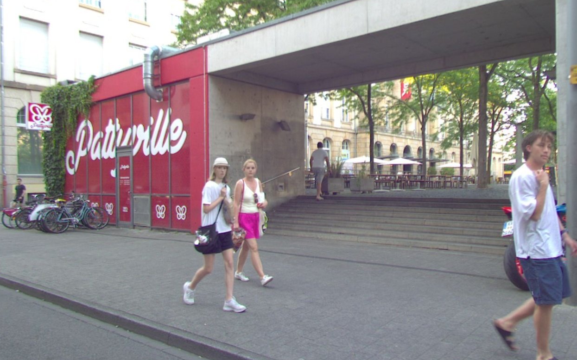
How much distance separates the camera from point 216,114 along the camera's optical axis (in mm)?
12520

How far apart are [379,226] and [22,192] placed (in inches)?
751

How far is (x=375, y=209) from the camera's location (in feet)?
39.7

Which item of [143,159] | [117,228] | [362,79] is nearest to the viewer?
[362,79]

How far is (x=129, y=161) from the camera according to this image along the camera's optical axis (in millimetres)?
15189

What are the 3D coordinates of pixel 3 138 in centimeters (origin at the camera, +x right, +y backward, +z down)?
(-1617, -2721, -231)

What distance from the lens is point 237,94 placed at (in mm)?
13124

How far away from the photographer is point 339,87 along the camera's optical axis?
557 inches

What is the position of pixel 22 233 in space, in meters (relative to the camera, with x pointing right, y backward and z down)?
(-8.48, -15.29, 1.68)

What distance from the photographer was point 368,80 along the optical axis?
13257 mm

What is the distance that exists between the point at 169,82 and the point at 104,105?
13.2ft

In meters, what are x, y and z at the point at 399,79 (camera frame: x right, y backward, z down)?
(3.12, -12.81, -2.75)

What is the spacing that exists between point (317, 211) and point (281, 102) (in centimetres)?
371

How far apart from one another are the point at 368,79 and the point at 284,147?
10.8 feet

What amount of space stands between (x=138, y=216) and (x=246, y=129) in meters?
4.54

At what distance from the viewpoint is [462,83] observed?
30.8 m

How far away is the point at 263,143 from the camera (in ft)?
45.4

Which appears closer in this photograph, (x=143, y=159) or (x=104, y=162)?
(x=143, y=159)

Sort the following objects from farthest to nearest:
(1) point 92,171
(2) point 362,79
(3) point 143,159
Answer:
1. (1) point 92,171
2. (3) point 143,159
3. (2) point 362,79

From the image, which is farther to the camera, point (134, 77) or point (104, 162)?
point (104, 162)

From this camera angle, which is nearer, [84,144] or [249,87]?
[249,87]

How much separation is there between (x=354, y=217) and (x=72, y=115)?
1174cm

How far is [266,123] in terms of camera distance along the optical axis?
13937mm
